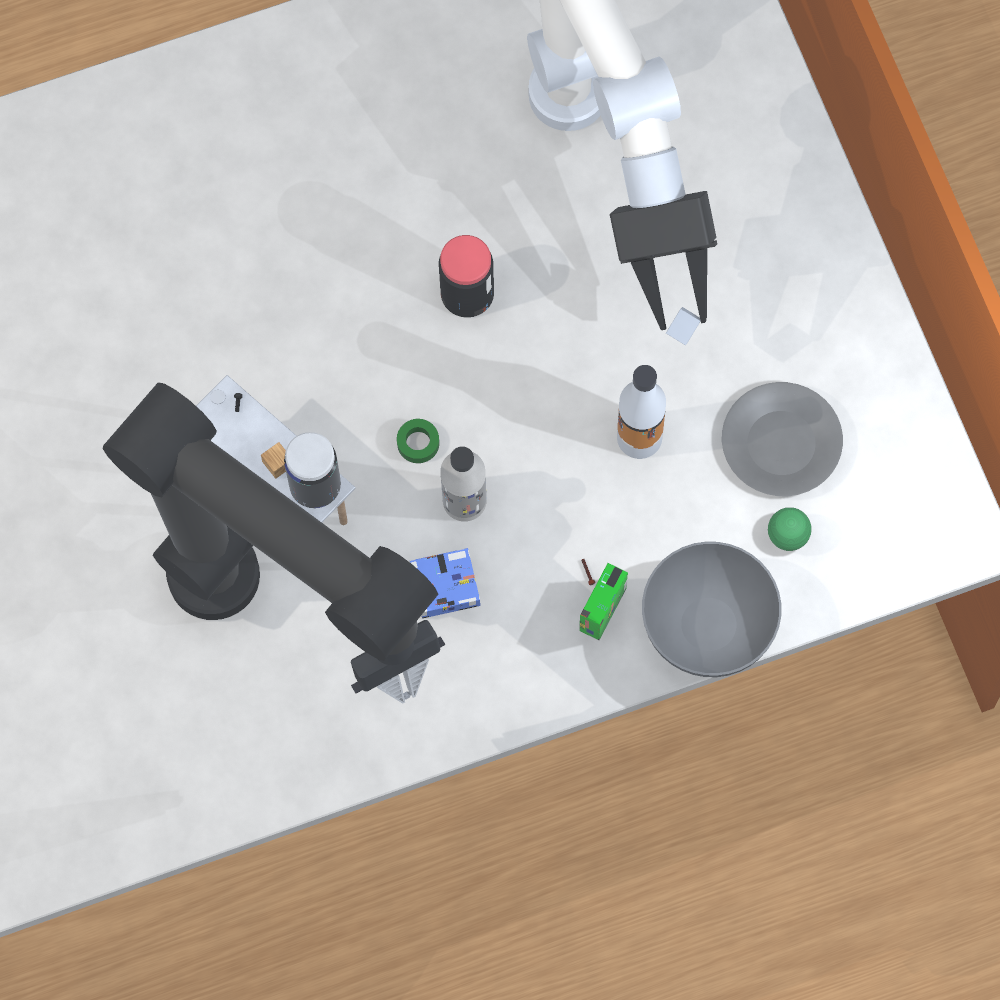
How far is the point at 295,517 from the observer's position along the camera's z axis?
3.963 m

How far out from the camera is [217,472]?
3.952m

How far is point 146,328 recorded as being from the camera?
455.1cm

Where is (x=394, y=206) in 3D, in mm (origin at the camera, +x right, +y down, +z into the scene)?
(-143, -397, 4604)

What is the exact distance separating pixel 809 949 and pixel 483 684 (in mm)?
913

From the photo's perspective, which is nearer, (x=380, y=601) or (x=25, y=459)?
(x=380, y=601)

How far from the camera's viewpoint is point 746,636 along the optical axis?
14.427 feet

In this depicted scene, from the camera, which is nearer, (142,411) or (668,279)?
(142,411)

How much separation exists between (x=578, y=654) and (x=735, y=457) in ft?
1.102

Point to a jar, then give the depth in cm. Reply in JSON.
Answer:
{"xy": [312, 470], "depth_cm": 418.8}

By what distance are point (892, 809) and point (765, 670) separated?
11.21 inches

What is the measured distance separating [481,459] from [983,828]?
3.872ft

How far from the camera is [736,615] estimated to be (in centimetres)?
441.2

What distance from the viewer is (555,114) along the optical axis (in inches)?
181.35

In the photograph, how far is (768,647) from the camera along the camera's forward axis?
432.2cm

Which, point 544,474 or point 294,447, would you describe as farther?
point 544,474

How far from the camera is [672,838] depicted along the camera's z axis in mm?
5094

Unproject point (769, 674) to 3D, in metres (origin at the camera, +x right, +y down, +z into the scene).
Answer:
(0.409, 0.265, 5.173)
